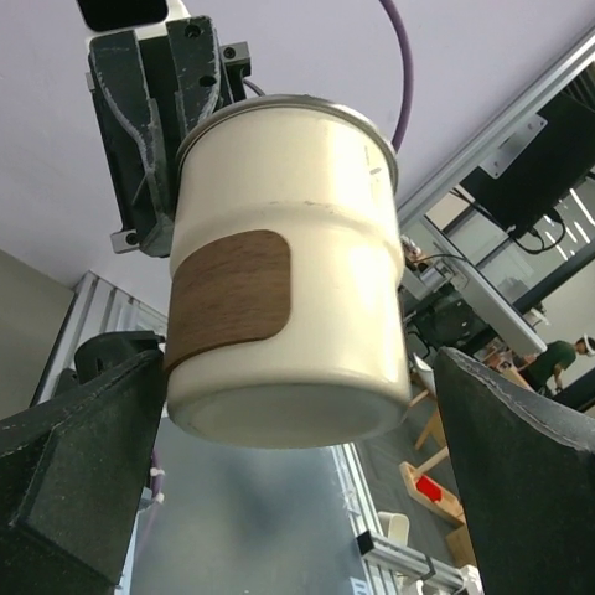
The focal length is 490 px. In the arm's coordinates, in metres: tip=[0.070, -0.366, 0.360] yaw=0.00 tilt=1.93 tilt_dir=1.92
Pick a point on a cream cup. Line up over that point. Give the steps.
Cream cup: at (283, 310)
Spot straight below the gripper: (298, 360)
Error right in the image ≈ -0.023 m
Error up in the image ≈ -0.032 m, ignoring height (the point only appears above the landing spot because of the viewpoint)
Image right, in the arm's axes = (cos(yaw), sin(yaw)) = (cos(0.00), sin(0.00)) = (1.000, 0.000)
Image up, in the arm's axes = (-sin(yaw), cos(yaw)) = (0.000, 1.000)
Move = error right × image right + error up × image up = -0.023 × (1.000, 0.000) + (-0.032) × (0.000, 1.000) = (-0.023, -0.032) m
New position = tip + move = (0.070, -0.366) + (-0.023, -0.032) = (0.047, -0.398) m
Distance to move = √((-0.023)² + (-0.032)²) = 0.039 m
Lined up before the move (within 0.02 m)? 0.039 ≥ 0.02, so no
